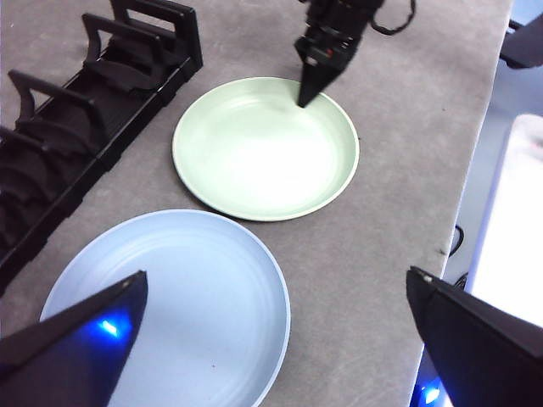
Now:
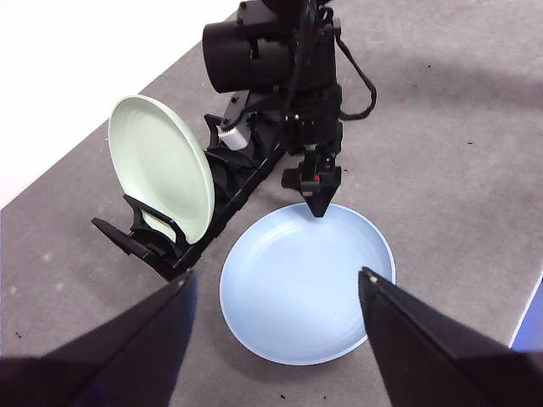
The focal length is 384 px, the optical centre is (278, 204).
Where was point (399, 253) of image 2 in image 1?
[289, 274]
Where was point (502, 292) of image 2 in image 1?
[402, 316]
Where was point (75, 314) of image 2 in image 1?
out of view
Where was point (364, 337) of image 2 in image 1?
[253, 397]
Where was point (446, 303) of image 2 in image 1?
[345, 334]
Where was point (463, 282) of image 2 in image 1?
[361, 306]
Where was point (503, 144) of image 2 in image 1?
[390, 142]
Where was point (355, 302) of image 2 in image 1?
[239, 344]
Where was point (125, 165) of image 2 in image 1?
out of view
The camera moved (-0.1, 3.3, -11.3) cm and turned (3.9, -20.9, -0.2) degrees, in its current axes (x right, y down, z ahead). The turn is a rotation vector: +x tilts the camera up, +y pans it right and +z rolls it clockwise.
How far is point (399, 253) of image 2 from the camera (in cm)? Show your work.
Match in image 1: (289, 274)
Lens distortion: small
Without the rotation = (289, 274) rotated by (-3.9, 20.9, 0.2) degrees = (439, 309)
Shift in y = 309 - 253 = 56 px
Pixels from centre = 309 - 204 = 105 px
Depth = (focal length · move down - pixels from centre · move ahead) / shift = (384 · 3.3 - 105 · (-11.3)) / 56 = (1267.2 - (-1186.5)) / 56 = 2453.7 / 56 = 43.8 cm
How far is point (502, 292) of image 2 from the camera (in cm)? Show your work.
Match in image 1: (402, 316)
Lens distortion: small
Without the rotation = (402, 316) rotated by (-3.9, 20.9, 0.2) degrees = (593, 375)
Shift in x = 593 - 502 = 91 px
Pixels from centre = 593 - 278 = 315 px
Depth = (focal length · move right - pixels from centre · move ahead) / shift = (384 · (-0.1) - 315 · (-11.3)) / 91 = (-38.4 - (-3559.5)) / 91 = 3521.1 / 91 = 38.7 cm
